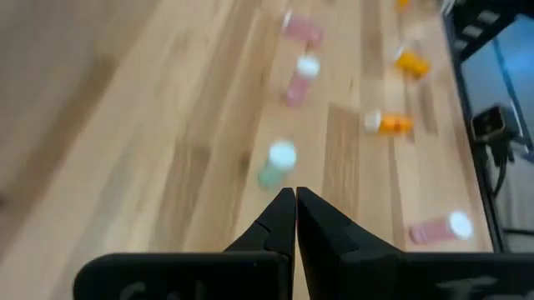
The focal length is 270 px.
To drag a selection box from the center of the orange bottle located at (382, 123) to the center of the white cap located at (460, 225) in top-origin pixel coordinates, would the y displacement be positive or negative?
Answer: Positive.
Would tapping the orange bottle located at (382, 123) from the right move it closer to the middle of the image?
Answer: Yes.
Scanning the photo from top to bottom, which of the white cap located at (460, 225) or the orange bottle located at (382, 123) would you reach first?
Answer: The orange bottle.
